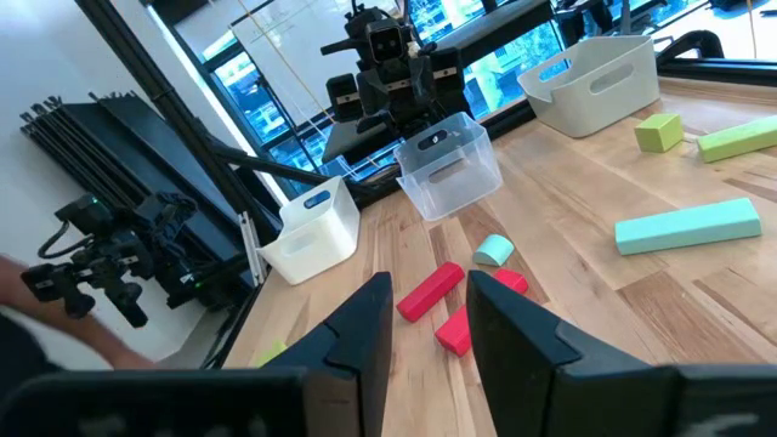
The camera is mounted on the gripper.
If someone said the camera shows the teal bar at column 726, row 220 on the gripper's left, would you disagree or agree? Disagree
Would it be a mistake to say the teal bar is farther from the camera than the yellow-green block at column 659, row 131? Yes
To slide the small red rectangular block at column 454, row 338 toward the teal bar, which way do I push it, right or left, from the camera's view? Right
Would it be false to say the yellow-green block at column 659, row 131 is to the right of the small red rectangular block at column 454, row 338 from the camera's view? No
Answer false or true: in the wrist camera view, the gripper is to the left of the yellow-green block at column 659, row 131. True
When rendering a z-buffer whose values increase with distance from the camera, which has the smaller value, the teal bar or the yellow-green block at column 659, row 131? The teal bar
